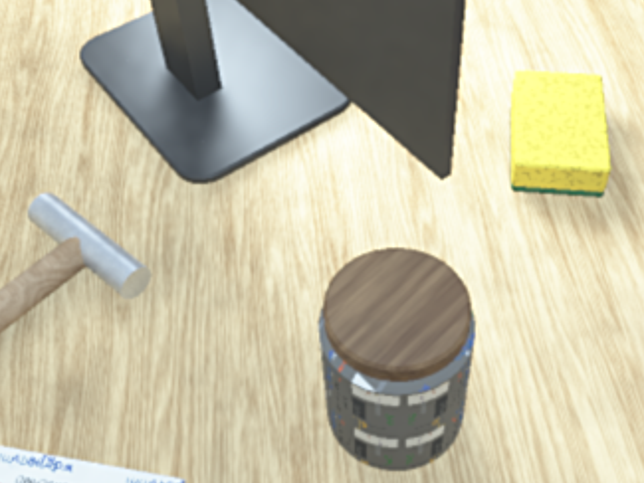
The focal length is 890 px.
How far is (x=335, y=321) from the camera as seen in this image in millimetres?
473

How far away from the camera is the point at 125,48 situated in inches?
31.49

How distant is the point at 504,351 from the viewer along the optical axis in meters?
0.596

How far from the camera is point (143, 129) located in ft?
2.407

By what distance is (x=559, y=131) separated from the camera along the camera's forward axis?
0.676 metres

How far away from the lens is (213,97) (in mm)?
753

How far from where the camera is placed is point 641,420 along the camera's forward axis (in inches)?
22.03

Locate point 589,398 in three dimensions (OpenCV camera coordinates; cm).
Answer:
(17.3, 10.2, 57.1)

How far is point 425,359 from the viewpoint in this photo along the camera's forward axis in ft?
1.496

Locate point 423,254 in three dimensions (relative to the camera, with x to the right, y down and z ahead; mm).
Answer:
(57, 7, 498)
